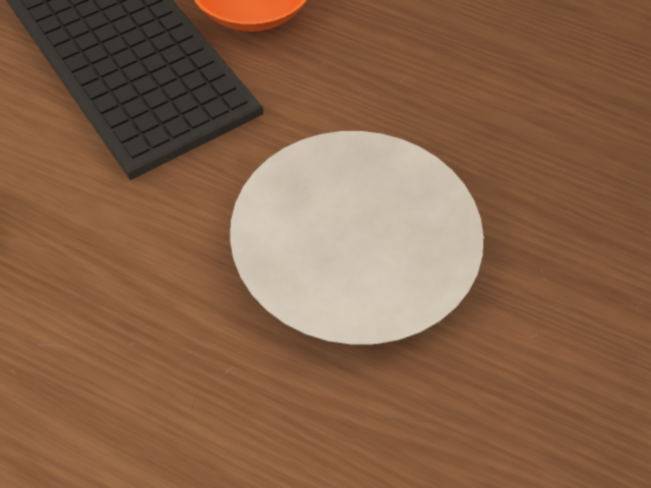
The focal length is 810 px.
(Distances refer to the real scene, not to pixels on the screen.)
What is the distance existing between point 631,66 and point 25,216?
1.817 ft

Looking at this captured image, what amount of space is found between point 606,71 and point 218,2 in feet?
1.220

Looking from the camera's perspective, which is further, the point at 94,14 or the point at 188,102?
the point at 94,14

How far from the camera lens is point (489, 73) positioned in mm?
744

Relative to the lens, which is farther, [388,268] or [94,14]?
[94,14]

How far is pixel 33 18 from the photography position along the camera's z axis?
2.456ft

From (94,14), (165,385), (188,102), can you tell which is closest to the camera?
(165,385)

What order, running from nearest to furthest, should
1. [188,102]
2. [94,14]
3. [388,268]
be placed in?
[388,268] < [188,102] < [94,14]

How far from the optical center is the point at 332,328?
0.583 m

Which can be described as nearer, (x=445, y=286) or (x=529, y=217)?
(x=445, y=286)

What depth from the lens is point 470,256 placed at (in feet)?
2.017

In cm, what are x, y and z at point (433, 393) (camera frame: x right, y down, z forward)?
(7.7, 10.7, 57.8)

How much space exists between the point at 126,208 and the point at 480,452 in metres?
0.334

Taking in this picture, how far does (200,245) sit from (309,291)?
0.317ft

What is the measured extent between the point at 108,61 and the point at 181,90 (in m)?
0.076

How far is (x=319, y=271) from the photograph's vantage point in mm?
624

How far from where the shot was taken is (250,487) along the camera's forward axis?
54.0 centimetres

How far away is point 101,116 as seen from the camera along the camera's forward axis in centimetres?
68.9

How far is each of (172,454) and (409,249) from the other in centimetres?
23.6

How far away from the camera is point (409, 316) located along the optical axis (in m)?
0.592

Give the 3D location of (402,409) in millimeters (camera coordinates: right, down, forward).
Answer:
(54, 117, 571)

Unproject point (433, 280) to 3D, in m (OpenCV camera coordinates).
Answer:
(0.083, 0.028, 0.616)

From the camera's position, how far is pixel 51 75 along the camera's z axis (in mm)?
731
